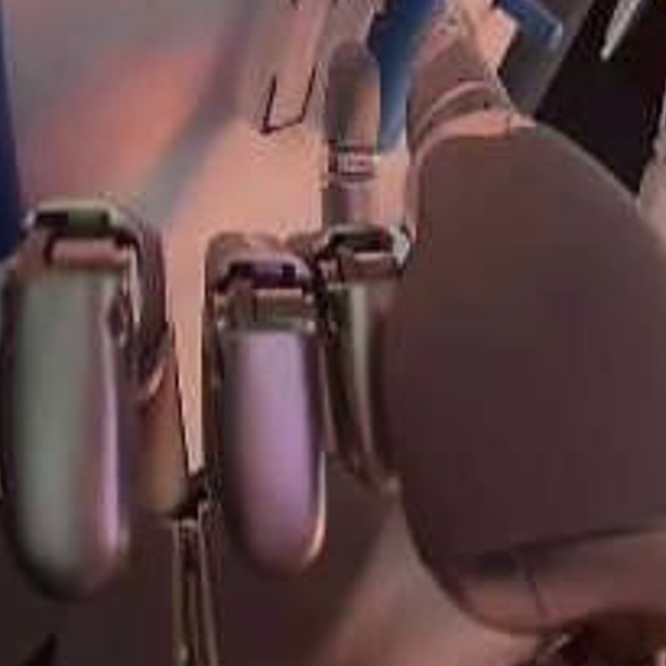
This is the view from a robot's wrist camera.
[request] I need to know which of point (203, 219) and point (222, 43) is farther from the camera.
[reply] point (203, 219)
[request] Looking at this photo, is point (420, 4) farther from the camera than point (196, 173)?
[reply] No
[request] Distance from camera to point (50, 180): does it exceed 0.2 metres?
[reply] No
[request] Has point (160, 47) got more than 0.2 metres of space between it and the camera?
[reply] No
[request] the depth at point (264, 4)? Measure in metres.
[reply] 0.111
